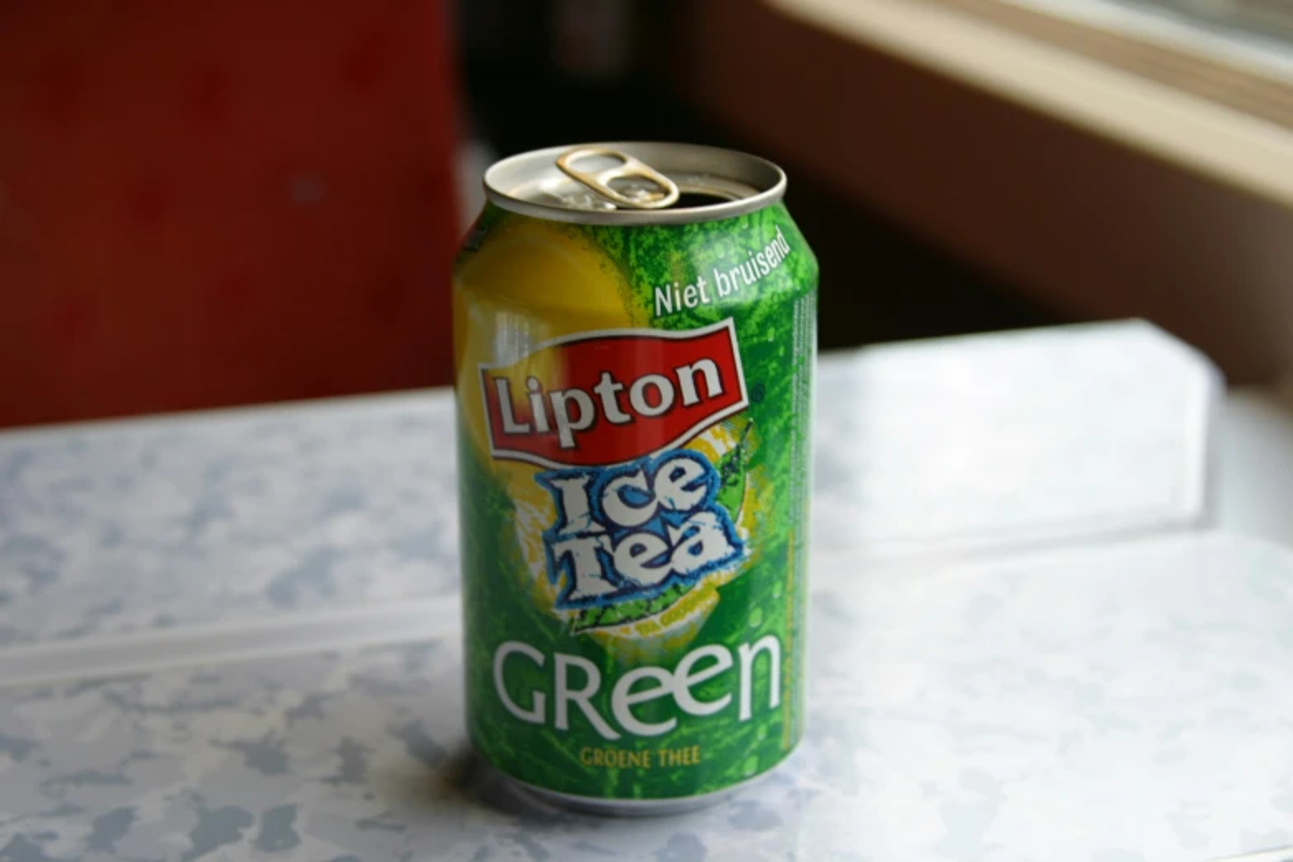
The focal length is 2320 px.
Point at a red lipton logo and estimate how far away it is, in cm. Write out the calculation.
Position in the image: (613, 397)
Edges: (487, 416), (738, 370)
Size in the image = sqrt((738 - 487)**2 + (416 - 370)**2) = 255 px
Real size ~ 4.4 cm
Distance from the camera = focal length * real size / size in the image = 2320 * 4.4 / 255 = 40.0 cm
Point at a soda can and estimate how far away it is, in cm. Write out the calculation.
Position in the image: (633, 471)
Edges: (633, 813), (638, 144)
Size in the image = sqrt((638 - 633)**2 + (813 - 144)**2) = 669 px
Real size ~ 11.8 cm
Distance from the camera = focal length * real size / size in the image = 2320 * 11.8 / 669 = 40.9 cm
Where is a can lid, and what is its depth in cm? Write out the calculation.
Position in the image: (634, 182)
Edges: (486, 182), (783, 182)
Size in the image = 783 - 486 = 297 px
Real size ~ 5.5 cm
Distance from the camera = focal length * real size / size in the image = 2320 * 5.5 / 297 = 43.0 cm
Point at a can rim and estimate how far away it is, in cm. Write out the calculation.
Position in the image: (659, 161)
Edges: (484, 187), (785, 180)
Size in the image = sqrt((785 - 484)**2 + (187 - 180)**2) = 301 px
Real size ~ 5.5 cm
Distance from the camera = focal length * real size / size in the image = 2320 * 5.5 / 301 = 42.4 cm
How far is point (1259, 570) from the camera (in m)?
0.544
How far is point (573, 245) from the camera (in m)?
0.400
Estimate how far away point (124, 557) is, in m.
0.546
